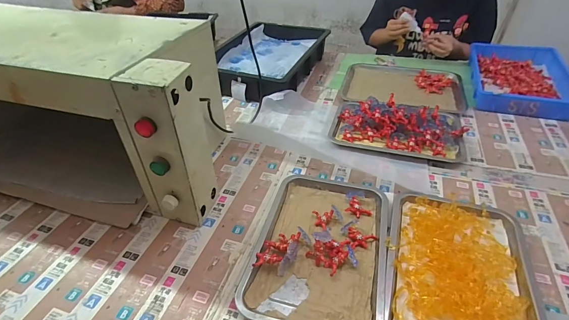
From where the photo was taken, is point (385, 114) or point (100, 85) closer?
point (100, 85)

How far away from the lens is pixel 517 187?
25.39 inches

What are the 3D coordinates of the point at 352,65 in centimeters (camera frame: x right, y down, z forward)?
(25.0, -34.6, 113.9)

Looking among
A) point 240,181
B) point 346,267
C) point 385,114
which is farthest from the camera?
point 385,114

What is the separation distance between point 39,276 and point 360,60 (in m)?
1.133

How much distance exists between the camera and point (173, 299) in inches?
18.56

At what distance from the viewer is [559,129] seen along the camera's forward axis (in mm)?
797

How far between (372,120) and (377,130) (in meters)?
0.030

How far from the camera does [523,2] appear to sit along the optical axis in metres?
1.933

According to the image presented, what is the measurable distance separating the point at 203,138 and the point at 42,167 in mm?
458

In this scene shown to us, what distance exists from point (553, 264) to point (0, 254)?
3.090 feet

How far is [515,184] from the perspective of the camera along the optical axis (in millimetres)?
652

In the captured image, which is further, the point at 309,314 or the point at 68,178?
the point at 68,178

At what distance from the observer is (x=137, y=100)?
0.432 meters

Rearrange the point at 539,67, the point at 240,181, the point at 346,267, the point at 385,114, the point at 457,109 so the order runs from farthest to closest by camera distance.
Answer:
1. the point at 539,67
2. the point at 457,109
3. the point at 385,114
4. the point at 240,181
5. the point at 346,267

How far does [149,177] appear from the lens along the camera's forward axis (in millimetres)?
530

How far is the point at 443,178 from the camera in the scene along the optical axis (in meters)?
0.674

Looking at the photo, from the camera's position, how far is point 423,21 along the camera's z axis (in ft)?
3.798

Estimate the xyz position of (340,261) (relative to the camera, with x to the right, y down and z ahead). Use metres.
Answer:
(0.091, 0.165, 0.502)

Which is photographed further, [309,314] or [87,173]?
[87,173]

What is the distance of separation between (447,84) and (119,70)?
93.1cm

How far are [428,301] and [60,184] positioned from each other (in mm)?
745

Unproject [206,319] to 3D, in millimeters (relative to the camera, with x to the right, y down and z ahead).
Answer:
(-113, 232, 448)
